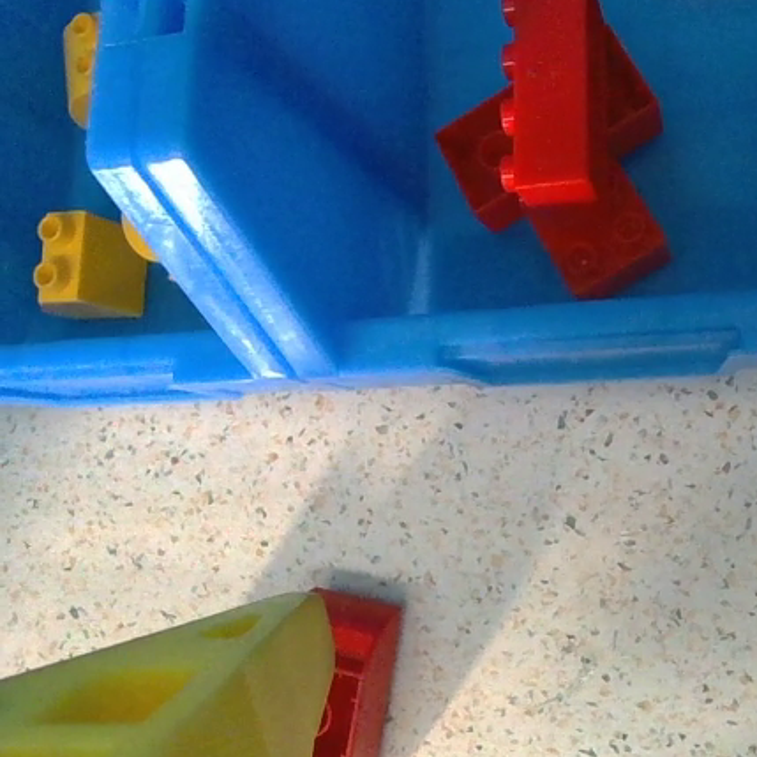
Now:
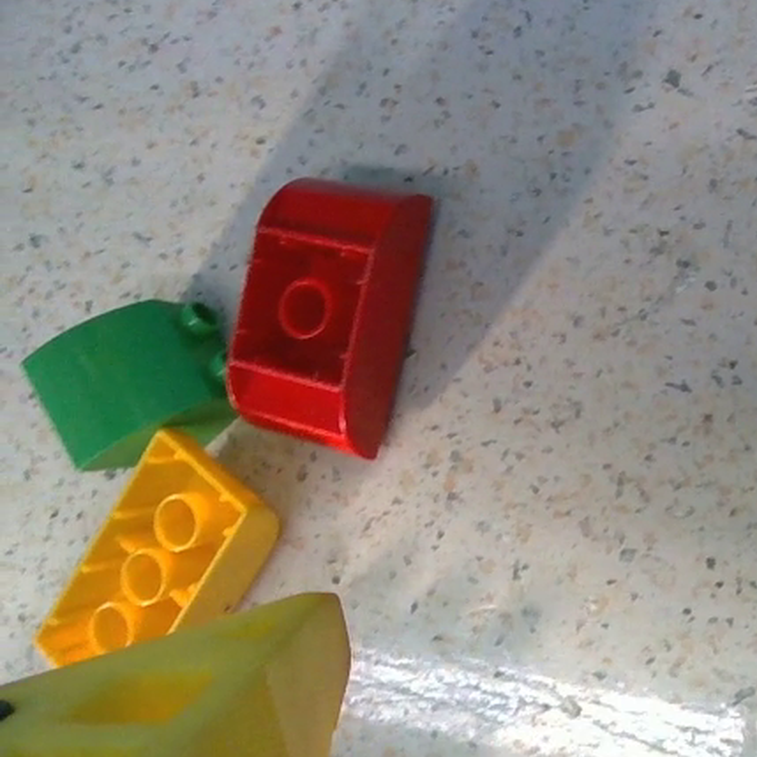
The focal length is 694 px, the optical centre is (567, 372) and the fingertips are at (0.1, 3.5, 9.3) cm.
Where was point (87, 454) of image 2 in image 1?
out of view
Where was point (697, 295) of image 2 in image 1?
[597, 684]
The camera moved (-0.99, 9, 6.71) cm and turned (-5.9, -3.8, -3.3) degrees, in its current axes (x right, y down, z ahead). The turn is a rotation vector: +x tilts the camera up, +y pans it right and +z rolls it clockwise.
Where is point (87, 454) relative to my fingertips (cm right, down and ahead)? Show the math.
In image 1: out of view, so can't triangulate
Estimated depth ≈ 15.8 cm
Right of the camera ≈ -11.1 cm
Down from the camera ≈ 1.9 cm
From the fingertips = (right, down, depth) - fingertips = (-11.1, 1.9, 15.8) - (0.1, 3.5, 9.3) = (-11.2, -1.6, 6.5) cm
Between the fingers? no
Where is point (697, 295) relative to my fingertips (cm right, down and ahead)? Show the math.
In image 1: (597, 684)
Lens distortion: small
Without the rotation = (597, 684) rotated by (5.9, 3.8, 3.3) degrees = (626, 605)
Shift in y = 605 - 295 = 310 px
Pixels from centre = 605 - 372 = 233 px
Depth = (focal length · move down - pixels from centre · move ahead) / shift = (694 · 9 - 233 · 6.71) / 310 = (6246 - 1563.43) / 310 = 4682.57 / 310 = 15.1 cm
Right of the camera = (x - centre x) · depth / focal length = (697 - 567) · 15.1 / 694 = 2.8 cm
Down from the camera = (y - centre y) · depth / focal length = (295 - 372) · 15.1 / 694 = -1.7 cm
From the fingertips = (right, down, depth) - fingertips = (2.8, -1.7, 15.1) - (0.1, 3.5, 9.3) = (2.7, -5.2, 5.8) cm
Between the fingers? no
